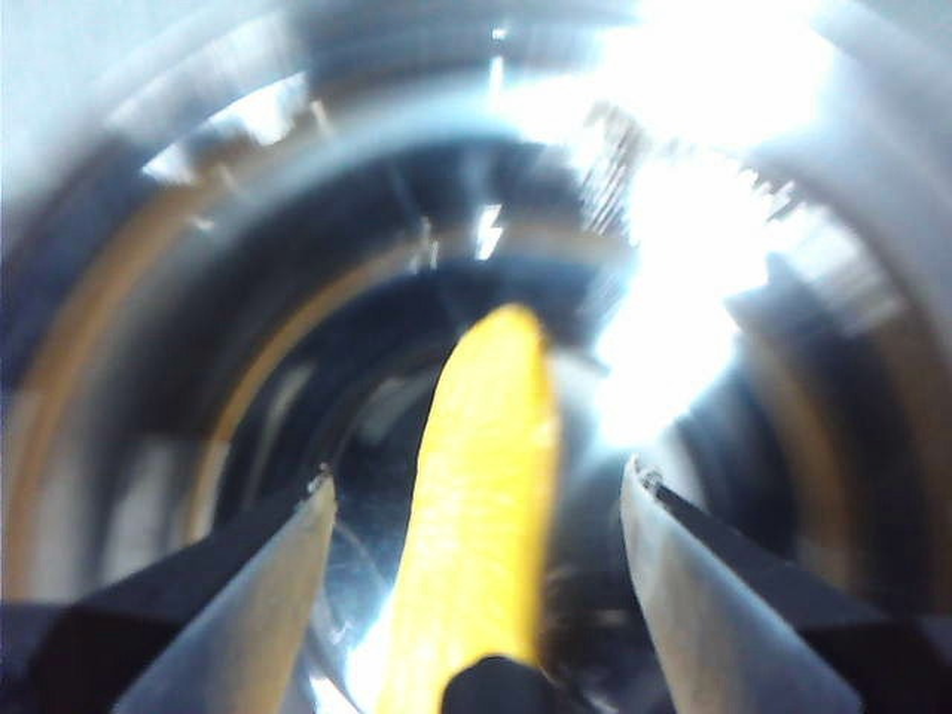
<question>In the approach direction, what's the distance between the fingertips and the yellow corn?</question>
<answer>Approx. 4.2 centimetres.</answer>
<question>Sideways move to line up with the yellow corn, please.</question>
<answer>Left 0.2 centimetres.</answer>
